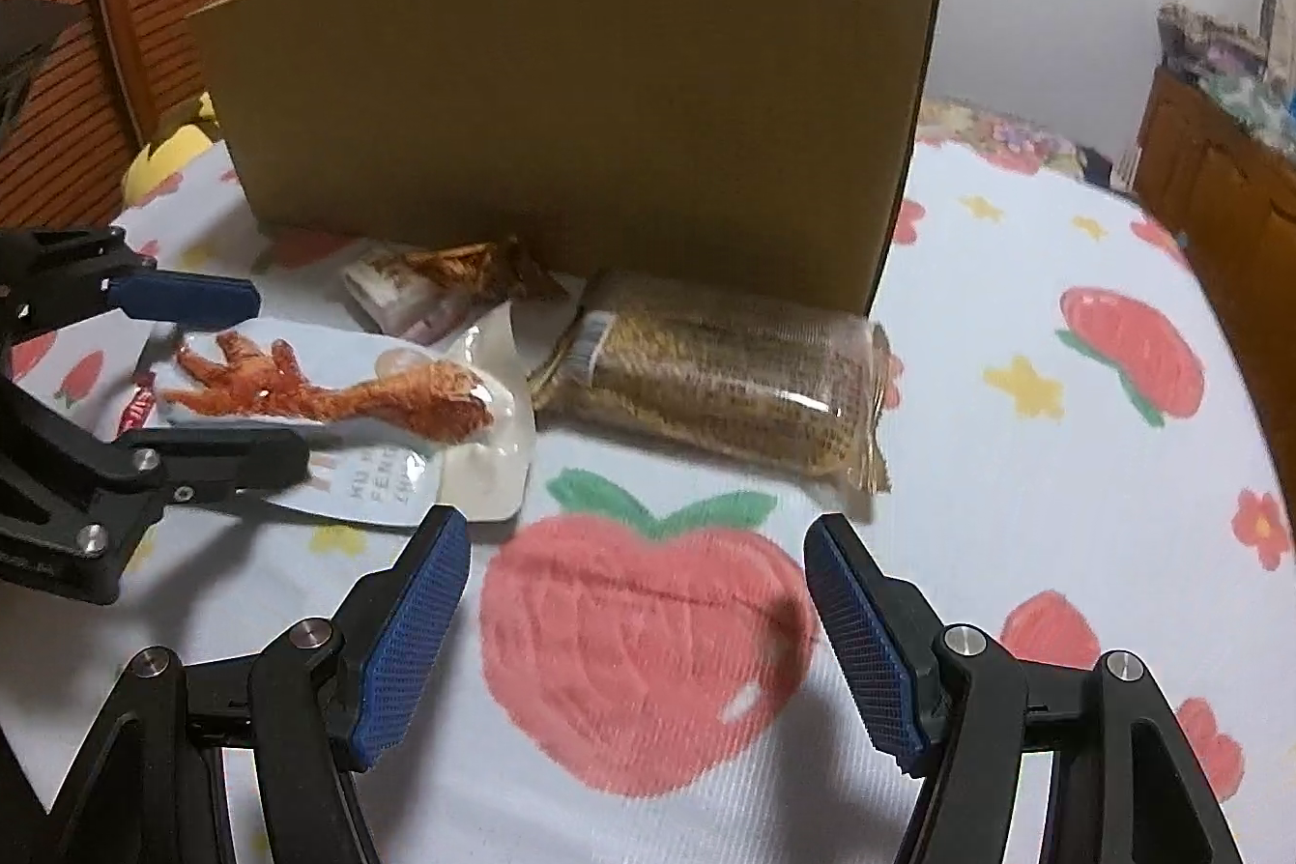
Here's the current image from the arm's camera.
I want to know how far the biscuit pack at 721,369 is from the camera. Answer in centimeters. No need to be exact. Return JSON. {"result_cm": 16}
